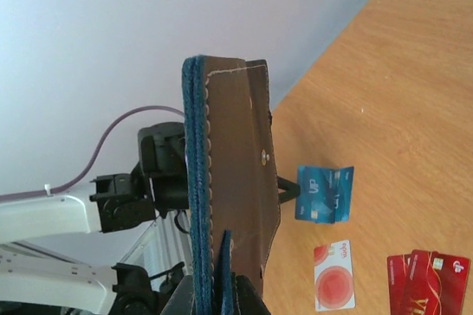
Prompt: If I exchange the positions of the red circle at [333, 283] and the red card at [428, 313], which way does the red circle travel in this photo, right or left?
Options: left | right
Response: right

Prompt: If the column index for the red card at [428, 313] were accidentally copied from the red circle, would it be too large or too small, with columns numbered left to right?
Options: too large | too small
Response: too small

